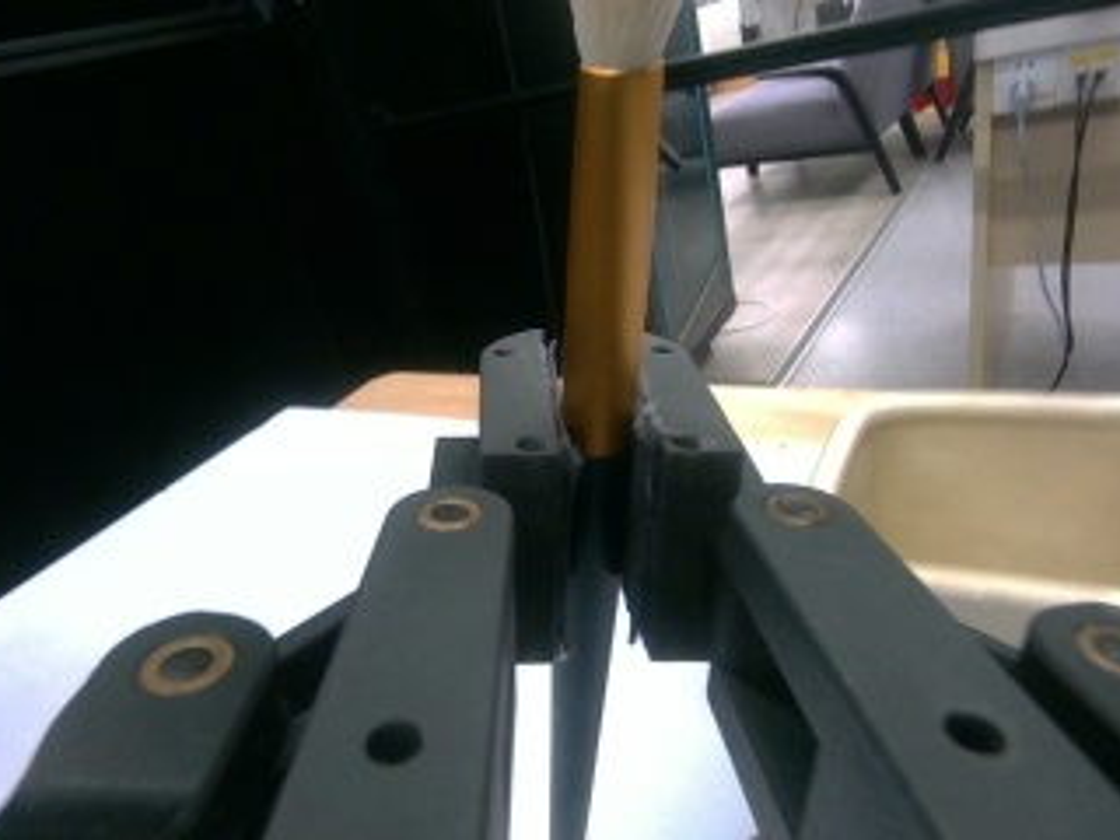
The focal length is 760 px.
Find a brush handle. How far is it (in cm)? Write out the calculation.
Pixel: (621, 96)
Edges: (597, 457), (621, 72)
Size in pixels = √((621 - 597)² + (457 - 72)²) = 386 px
Real size ≈ 4.3 cm
Depth = focal length · real size / size in pixels = 760 · 4.3 / 386 = 8.5 cm
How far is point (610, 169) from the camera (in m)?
0.08
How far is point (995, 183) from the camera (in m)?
1.28
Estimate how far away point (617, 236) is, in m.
0.09
